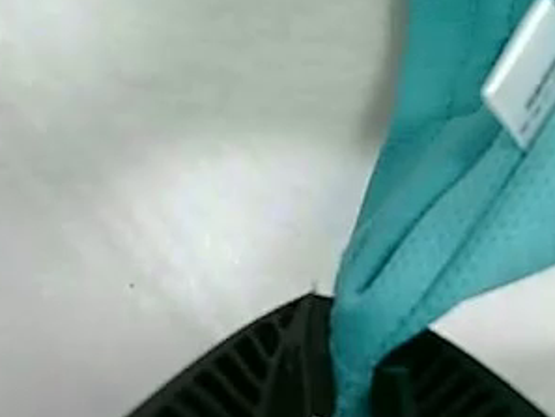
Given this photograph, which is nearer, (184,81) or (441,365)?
(441,365)

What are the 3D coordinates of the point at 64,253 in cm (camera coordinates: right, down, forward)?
(-4.4, 0.9, 18.3)

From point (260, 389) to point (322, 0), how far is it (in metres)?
0.076

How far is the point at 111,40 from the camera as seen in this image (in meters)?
0.158

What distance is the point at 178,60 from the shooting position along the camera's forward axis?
6.32 inches

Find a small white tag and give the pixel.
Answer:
(529, 75)

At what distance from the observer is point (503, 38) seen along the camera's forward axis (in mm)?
145

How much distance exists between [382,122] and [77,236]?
0.067 meters

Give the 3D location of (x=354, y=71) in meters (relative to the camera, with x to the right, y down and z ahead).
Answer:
(0.015, -0.026, 0.162)

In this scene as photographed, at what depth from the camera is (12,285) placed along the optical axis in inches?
7.36

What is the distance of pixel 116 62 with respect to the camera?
0.160 meters

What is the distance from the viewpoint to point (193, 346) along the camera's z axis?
0.199 meters

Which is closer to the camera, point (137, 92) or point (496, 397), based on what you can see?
point (496, 397)

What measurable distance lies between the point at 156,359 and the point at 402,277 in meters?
0.090

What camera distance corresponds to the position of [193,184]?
175 millimetres

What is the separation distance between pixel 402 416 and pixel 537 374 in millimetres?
114

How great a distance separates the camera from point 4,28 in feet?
0.514
